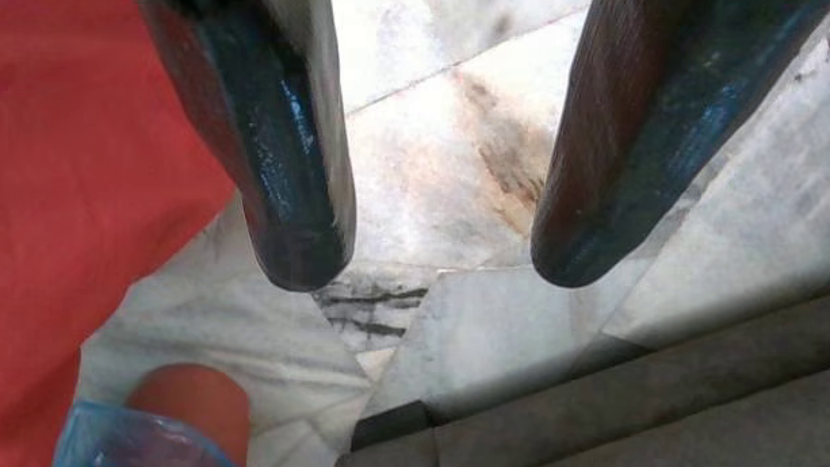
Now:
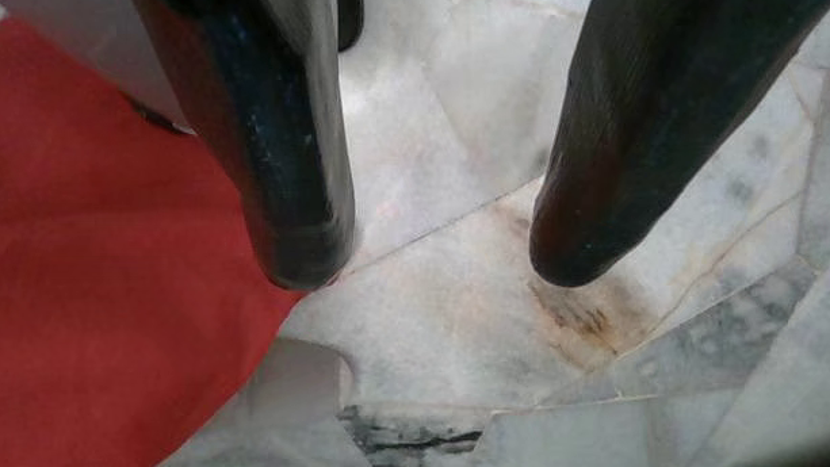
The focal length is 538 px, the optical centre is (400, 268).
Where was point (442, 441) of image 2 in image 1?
[391, 297]
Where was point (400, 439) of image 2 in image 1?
[353, 293]
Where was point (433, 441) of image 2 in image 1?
[384, 297]
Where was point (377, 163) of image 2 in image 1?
[344, 18]
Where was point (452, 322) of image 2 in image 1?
[408, 184]
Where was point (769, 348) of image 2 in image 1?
[681, 223]
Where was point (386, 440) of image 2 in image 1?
[341, 294]
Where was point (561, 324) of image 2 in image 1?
[506, 190]
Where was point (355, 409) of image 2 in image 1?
hidden
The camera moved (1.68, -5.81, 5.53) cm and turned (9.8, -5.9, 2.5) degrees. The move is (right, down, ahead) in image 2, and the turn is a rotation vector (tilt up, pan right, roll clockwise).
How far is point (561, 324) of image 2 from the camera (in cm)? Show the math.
In image 1: (506, 190)
Lens distortion: small
Without the rotation = (506, 190) rotated by (-9.8, 5.9, -2.5) degrees = (562, 276)
Parallax in y = 276 - 324 = -48 px
Pixels from centre = 276 - 268 = 8 px
Depth = (focal length * move down - pixels from centre * move ahead) / parallax = (538 * (-5.81) - 8 * 5.53) / (-48) = (-3125.78 - 44.24) / (-48) = -3170.02 / (-48) = 66.0 cm
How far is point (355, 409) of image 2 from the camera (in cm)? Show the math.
In image 1: hidden, so can't triangulate
Estimated depth: about 71.0 cm
